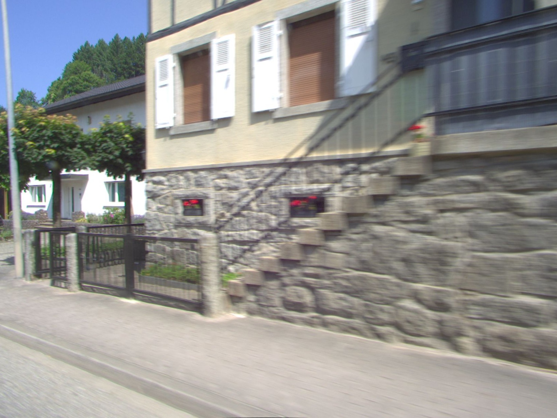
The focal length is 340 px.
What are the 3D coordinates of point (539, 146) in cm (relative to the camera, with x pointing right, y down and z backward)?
(215, -49, -293)

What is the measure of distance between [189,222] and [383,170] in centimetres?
365

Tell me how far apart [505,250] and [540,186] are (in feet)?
1.90

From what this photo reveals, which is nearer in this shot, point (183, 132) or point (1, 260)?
point (183, 132)

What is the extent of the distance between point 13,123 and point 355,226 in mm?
7712

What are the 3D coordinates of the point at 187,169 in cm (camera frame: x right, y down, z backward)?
(-175, -73, -653)

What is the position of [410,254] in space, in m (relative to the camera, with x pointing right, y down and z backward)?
(1.31, 0.44, -3.44)

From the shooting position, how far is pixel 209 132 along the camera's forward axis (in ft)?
20.8

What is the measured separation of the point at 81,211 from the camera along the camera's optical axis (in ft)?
57.3

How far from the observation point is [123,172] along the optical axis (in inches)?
380

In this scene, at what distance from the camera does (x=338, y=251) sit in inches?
151

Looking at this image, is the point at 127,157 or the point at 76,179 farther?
the point at 76,179

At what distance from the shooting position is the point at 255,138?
5.79 meters

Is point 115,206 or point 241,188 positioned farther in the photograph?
point 115,206

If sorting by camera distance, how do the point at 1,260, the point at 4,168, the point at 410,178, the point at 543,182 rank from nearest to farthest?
the point at 543,182 → the point at 410,178 → the point at 4,168 → the point at 1,260

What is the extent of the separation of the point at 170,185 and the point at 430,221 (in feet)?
16.5

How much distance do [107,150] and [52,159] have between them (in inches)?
62.3

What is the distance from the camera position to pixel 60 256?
21.4 feet

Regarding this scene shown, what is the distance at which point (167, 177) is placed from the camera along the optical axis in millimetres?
6844

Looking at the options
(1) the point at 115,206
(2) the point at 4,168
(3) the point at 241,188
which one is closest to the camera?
(3) the point at 241,188

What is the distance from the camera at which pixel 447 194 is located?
330cm

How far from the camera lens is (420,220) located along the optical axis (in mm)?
3410

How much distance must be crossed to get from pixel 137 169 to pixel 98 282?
13.1 feet
